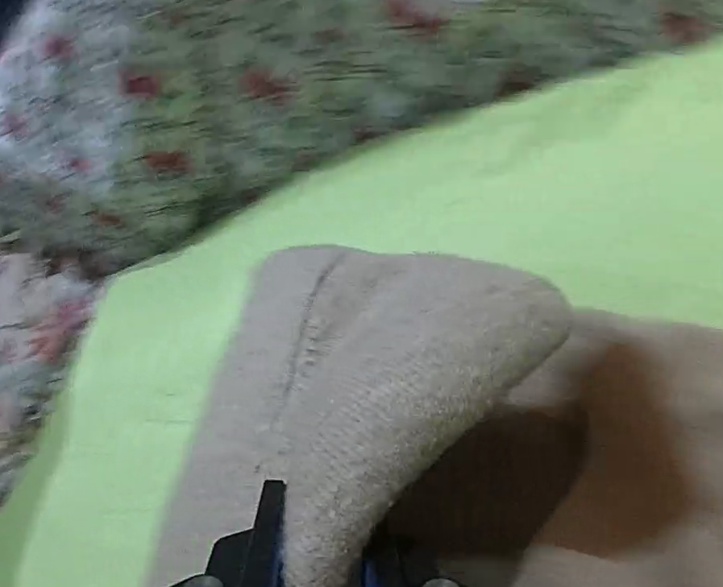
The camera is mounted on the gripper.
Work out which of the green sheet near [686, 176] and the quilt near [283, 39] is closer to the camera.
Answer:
The green sheet is nearer.
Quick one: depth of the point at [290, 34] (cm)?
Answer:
Estimated at 34.3 centimetres.
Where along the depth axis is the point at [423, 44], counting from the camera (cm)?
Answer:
Depth: 32.7 centimetres.
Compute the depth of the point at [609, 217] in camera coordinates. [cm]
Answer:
The camera is 24.2 centimetres from the point at [609, 217].
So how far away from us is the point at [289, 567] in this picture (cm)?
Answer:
Close to 8.3 centimetres.
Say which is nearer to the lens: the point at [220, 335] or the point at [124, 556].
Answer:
The point at [124, 556].
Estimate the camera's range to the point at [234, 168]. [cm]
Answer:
Its depth is about 46.3 centimetres.
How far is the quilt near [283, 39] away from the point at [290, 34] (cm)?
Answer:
That's roughly 0.9 centimetres.
